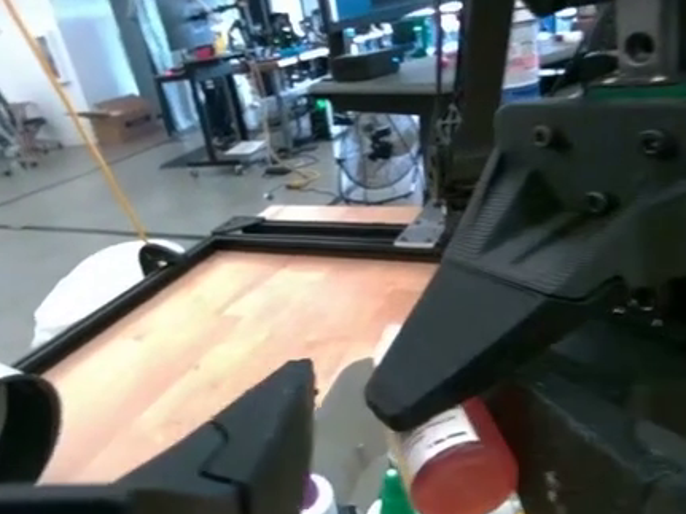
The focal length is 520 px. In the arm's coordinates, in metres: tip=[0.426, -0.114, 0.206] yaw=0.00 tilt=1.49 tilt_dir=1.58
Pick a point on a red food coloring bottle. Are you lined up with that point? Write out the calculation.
Red food coloring bottle: at (456, 468)
Going straight down, the gripper lands at: (398, 369)
Gap right in the picture ≈ 0.007 m
Gap up in the picture ≈ -0.027 m
Picture right, in the arm's axes = (cos(yaw), sin(yaw)) = (cos(0.00), sin(0.00)) = (1.000, 0.000)
Picture up, in the arm's axes = (-sin(yaw), cos(yaw)) = (0.000, 1.000)
Move = gap right × picture right + gap up × picture up = 0.007 × (1.000, 0.000) + (-0.027) × (0.000, 1.000) = (0.007, -0.027) m
Goal = tip + move = (0.426, -0.114) + (0.007, -0.027) = (0.433, -0.141) m
Distance to move = √(0.007² + (-0.027)²) = 0.028 m
Lined up (within 0.02 m)? 0.028 ≥ 0.02, so no
